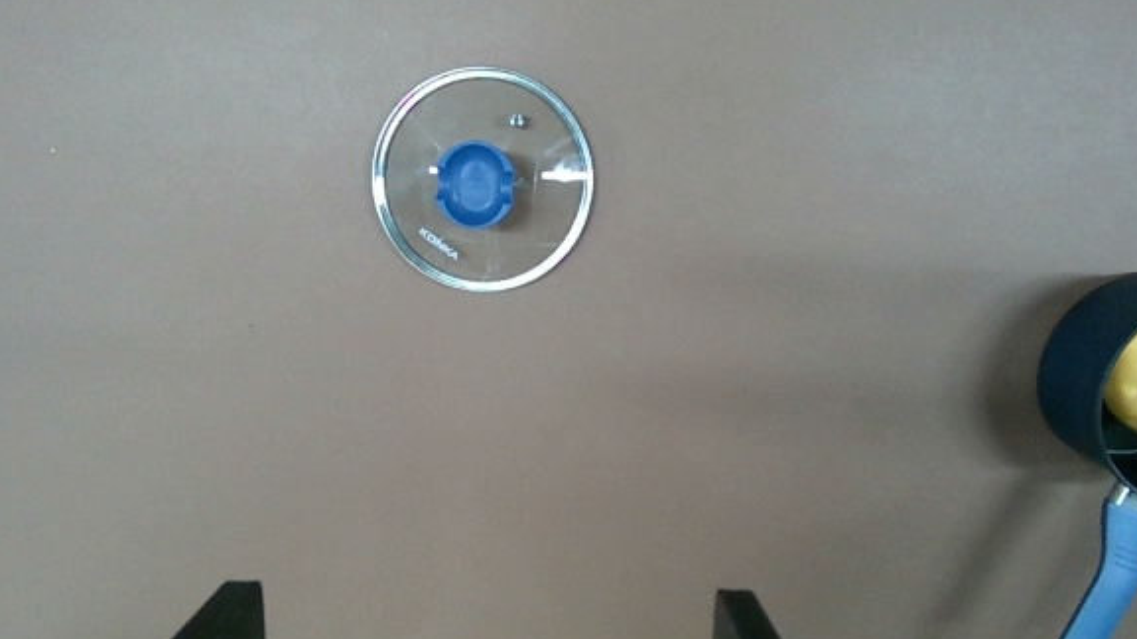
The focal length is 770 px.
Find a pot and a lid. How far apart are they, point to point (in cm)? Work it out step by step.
Pot: pixel (1096, 389), depth ≈ 53.5 cm
Lid: pixel (483, 180), depth ≈ 54.0 cm
Difference across the image ≈ 45.8 cm
Depth difference = 54.0 − 53.5 = 0.5 cm
Distance = √(difference across the image² + depth difference²) = √(45.8² + 0.5²) = 45.8 cm
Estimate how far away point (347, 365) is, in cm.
64.2
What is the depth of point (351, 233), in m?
0.616
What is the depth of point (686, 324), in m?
0.622
